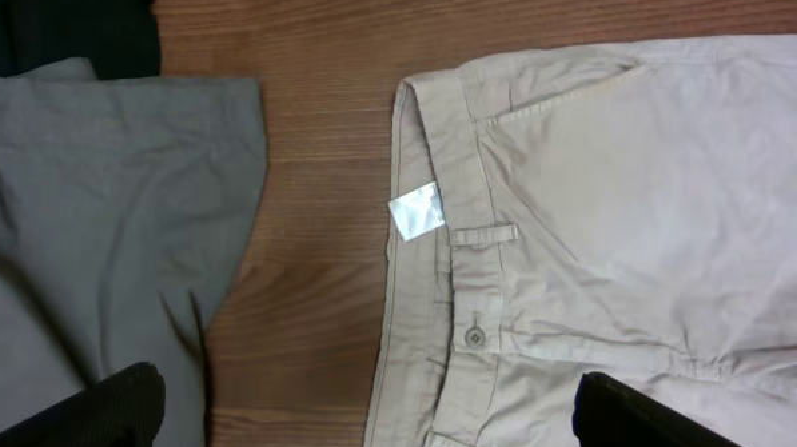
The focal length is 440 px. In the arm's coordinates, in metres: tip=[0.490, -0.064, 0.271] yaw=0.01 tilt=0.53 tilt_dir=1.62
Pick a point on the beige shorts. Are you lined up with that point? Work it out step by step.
Beige shorts: pixel (605, 152)
Going straight down, the gripper lands at: (378, 298)
Offset right in the image ~ 0.186 m
Offset up in the image ~ 0.122 m
Image right, in the arm's axes = (cos(yaw), sin(yaw)) = (cos(0.01), sin(0.01)) = (1.000, 0.010)
Image up, in the arm's axes = (-sin(yaw), cos(yaw)) = (-0.010, 1.000)
Move = offset right * image right + offset up * image up = 0.186 * (1.000, 0.010) + 0.122 * (-0.010, 1.000) = (0.185, 0.124) m
New position = tip + move = (0.490, -0.064) + (0.185, 0.124) = (0.675, 0.060) m
Length of the move = sqrt(0.185**2 + 0.124**2) = 0.223 m
Lined up (within 0.02 m)? 0.223 >= 0.02, so no
